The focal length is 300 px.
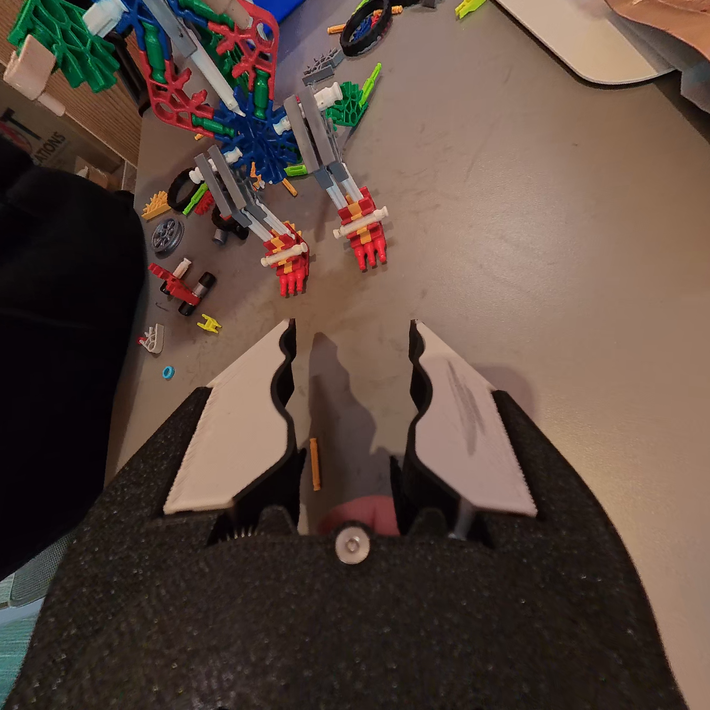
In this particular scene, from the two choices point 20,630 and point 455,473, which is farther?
point 20,630

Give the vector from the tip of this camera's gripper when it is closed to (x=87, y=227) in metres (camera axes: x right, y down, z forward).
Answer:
(-0.221, -0.090, 0.093)

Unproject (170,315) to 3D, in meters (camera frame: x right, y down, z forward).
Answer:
(-0.155, -0.033, 0.250)

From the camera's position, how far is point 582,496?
64 mm

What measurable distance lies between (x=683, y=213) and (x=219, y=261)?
10.72 inches

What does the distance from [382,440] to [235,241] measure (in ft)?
0.646

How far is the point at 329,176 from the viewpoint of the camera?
0.147 metres

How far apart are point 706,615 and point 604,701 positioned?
0.324 feet

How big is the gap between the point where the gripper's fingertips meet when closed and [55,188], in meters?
0.285

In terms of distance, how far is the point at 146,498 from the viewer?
0.203ft

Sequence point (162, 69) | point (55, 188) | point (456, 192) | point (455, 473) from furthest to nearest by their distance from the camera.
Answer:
point (55, 188), point (456, 192), point (162, 69), point (455, 473)

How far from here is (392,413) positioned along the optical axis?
148 millimetres

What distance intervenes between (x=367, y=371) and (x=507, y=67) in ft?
0.644

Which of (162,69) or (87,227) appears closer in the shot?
(162,69)

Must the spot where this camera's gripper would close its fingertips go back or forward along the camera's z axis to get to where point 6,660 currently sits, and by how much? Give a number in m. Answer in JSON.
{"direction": "forward", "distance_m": 1.028}

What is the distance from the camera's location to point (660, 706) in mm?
39

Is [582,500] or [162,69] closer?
[582,500]

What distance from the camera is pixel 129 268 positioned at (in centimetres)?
27.1

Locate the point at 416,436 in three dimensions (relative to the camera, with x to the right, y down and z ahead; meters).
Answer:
(0.016, 0.021, 0.077)

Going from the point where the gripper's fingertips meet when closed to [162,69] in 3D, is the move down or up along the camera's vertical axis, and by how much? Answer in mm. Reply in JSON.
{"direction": "up", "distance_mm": 96}

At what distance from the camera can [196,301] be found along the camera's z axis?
0.232m

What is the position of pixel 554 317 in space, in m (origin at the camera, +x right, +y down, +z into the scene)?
(0.087, -0.016, 0.130)

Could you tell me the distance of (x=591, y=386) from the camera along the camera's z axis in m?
0.117

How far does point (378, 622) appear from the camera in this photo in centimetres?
4.3

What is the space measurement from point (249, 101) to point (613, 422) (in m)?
0.195

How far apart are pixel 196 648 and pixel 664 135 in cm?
22.6

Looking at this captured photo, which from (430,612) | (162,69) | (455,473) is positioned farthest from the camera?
(162,69)
